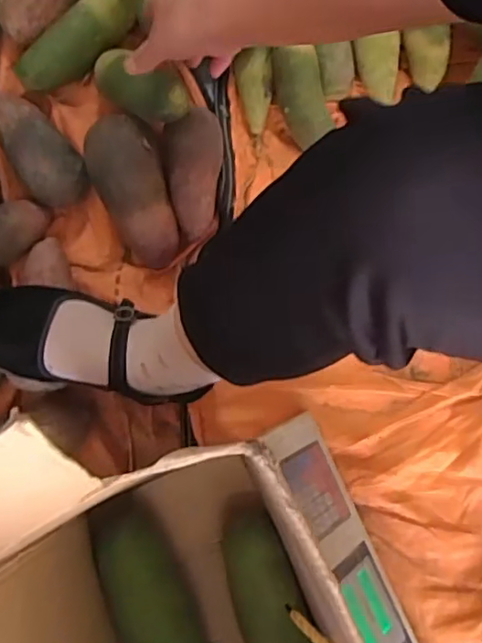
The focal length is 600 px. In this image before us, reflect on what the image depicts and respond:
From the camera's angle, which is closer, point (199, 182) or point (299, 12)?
point (299, 12)

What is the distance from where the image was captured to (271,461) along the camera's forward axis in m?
0.277

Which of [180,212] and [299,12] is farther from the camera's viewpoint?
[180,212]

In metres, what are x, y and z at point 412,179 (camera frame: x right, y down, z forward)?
(0.066, -0.054, 0.227)

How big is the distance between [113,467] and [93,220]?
26.8 cm

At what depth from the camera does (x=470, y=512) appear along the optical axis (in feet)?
2.084

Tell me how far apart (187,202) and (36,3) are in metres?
0.292

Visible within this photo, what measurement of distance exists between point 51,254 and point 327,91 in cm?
36.3

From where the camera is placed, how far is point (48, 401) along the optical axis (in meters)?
0.583

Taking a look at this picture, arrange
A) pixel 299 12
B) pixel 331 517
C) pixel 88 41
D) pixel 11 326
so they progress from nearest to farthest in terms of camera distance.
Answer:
pixel 299 12 < pixel 11 326 < pixel 331 517 < pixel 88 41

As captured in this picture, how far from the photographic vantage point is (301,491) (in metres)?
0.556

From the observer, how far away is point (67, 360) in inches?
20.61

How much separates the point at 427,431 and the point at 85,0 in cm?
60.4

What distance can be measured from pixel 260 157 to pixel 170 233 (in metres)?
0.155

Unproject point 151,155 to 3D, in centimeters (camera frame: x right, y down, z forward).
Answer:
(-9.2, -17.2, 60.1)

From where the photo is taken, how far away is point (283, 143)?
0.703 m

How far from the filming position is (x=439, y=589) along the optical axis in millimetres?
609

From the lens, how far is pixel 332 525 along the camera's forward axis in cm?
58.1

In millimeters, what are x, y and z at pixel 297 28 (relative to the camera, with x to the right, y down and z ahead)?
(38, -197, 390)

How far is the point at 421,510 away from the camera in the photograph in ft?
2.054

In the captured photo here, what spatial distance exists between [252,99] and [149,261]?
0.727ft

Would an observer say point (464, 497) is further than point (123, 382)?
Yes

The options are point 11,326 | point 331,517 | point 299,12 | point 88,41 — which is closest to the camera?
point 299,12
